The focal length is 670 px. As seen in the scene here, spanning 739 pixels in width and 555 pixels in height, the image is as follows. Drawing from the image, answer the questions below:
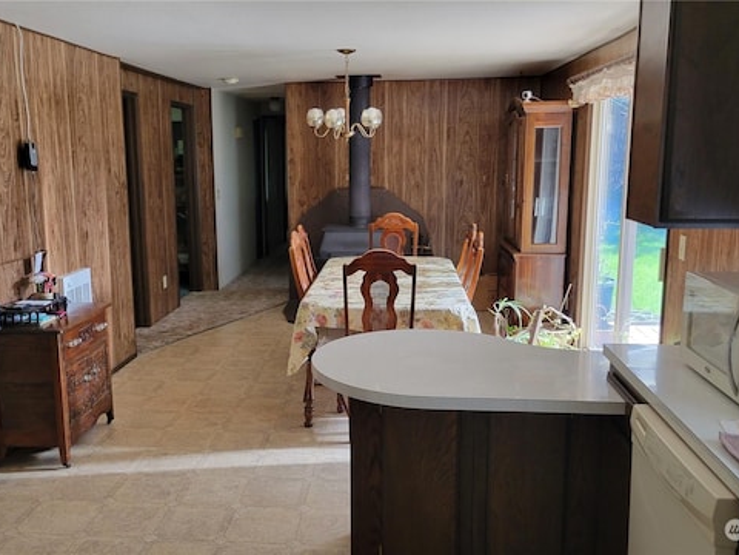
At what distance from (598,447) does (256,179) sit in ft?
25.3

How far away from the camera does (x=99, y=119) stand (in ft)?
13.9

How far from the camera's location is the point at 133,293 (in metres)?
5.30

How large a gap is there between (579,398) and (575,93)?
336 centimetres

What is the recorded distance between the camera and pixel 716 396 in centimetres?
169

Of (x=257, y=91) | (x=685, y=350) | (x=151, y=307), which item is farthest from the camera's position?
(x=257, y=91)

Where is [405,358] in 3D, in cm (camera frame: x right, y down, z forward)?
(12, 26, 217)

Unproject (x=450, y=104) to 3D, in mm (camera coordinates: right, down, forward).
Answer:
(762, -1641, 6381)

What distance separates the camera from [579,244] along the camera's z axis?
16.1 ft

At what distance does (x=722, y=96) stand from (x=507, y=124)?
4596 mm

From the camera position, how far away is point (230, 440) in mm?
3410

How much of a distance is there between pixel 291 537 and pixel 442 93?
480cm

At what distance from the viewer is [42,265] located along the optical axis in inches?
138

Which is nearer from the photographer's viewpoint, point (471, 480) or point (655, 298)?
point (471, 480)

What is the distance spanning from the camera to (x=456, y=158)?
645cm

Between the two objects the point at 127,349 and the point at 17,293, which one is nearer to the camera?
the point at 17,293

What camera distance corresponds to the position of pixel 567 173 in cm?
506

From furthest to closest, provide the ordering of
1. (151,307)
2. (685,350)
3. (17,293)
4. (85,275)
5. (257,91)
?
(257,91)
(151,307)
(85,275)
(17,293)
(685,350)

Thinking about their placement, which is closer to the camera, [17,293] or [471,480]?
[471,480]

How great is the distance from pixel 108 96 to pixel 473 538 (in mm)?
3692

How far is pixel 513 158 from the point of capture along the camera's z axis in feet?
19.4

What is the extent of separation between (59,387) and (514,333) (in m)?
2.91

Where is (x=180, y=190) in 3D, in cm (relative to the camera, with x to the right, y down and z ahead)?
(-197, -91, 690)
